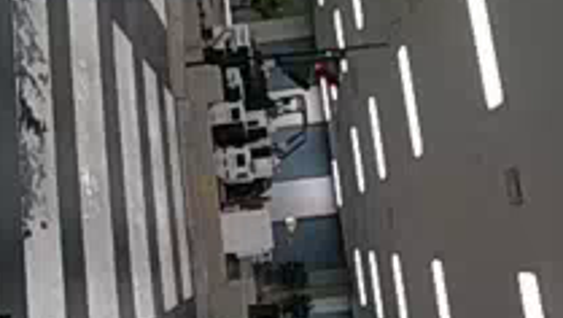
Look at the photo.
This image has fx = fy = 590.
Taking depth into account, what's the distance between pixel (510, 25) and pixel (60, 152)?
9.7 ft.
What's the camera depth reading for pixel (467, 9)?
15.6 ft.
At what distance from the camera does pixel (435, 33) appear?
18.7 ft.
Taking pixel (60, 152) as the closer one, how much farther is pixel (510, 25)?
3.5 ft.
